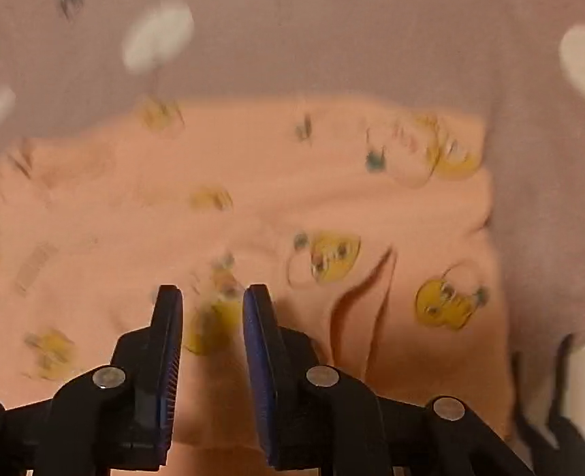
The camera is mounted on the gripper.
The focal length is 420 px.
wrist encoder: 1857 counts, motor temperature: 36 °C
Could you estimate how far the surface at [29, 61] is from the camera? Measure in millimetres. A rough figure will do. Don't use digits.
three hundred sixteen millimetres

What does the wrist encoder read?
1857 counts

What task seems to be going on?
The gripper seems to be handling or folding a piece of cloth.

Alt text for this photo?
Gripper over peach fabric with yellow prints

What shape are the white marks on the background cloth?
Roundish spots

